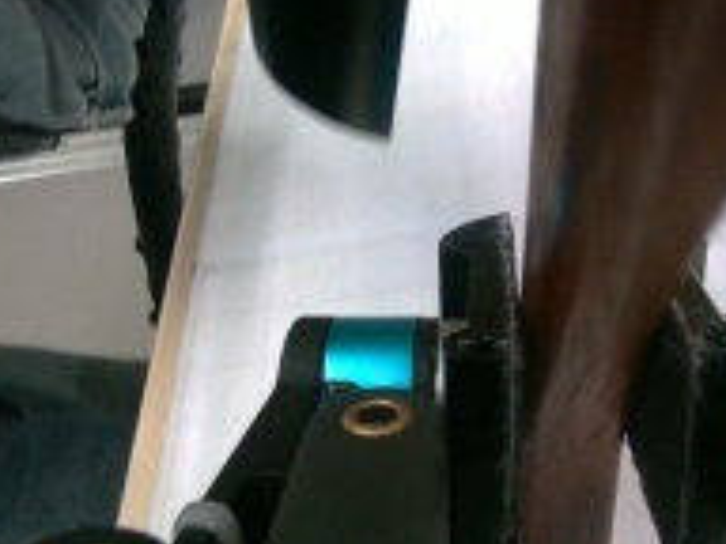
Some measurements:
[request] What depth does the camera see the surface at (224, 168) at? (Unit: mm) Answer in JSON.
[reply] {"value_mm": 311}
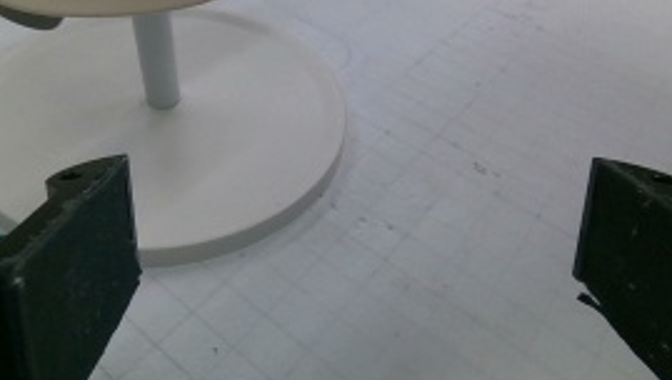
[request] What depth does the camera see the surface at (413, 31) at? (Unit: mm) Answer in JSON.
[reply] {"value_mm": 408}
